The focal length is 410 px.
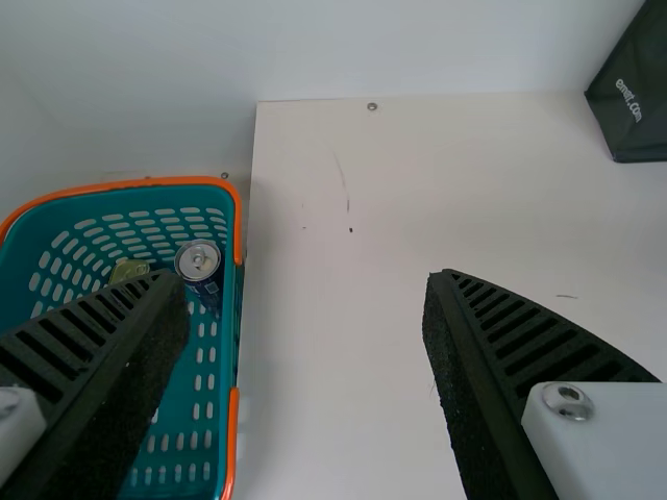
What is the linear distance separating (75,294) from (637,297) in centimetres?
68.1

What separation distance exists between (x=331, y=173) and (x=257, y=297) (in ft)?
0.63

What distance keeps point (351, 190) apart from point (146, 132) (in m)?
0.36

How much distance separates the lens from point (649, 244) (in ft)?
1.58

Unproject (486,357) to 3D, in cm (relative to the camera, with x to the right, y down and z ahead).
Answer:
(3.2, 2.4, 8.4)

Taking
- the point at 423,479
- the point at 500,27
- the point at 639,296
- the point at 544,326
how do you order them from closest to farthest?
the point at 544,326 → the point at 423,479 → the point at 639,296 → the point at 500,27

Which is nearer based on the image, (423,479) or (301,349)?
(423,479)

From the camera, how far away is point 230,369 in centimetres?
37.1

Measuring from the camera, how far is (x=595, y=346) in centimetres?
8.2

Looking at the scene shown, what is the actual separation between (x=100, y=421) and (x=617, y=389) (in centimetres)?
8.9

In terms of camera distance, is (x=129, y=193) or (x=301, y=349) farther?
(x=129, y=193)

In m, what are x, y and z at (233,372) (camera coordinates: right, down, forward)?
(-0.101, 0.131, 0.412)

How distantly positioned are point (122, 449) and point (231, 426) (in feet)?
0.95

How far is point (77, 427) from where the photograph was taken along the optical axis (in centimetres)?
6.6

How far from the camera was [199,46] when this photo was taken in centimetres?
51.5

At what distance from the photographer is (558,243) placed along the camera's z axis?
0.48 metres

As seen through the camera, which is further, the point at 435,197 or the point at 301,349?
the point at 435,197

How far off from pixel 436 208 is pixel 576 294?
186mm

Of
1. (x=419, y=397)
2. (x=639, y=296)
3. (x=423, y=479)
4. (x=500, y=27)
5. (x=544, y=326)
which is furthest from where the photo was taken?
(x=500, y=27)

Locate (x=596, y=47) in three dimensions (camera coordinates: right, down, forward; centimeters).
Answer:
(34.8, -26.0, 53.2)

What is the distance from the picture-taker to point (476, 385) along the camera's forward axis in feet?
0.26

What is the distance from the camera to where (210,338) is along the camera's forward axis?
1.914 feet

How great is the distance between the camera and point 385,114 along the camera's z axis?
22.90 inches
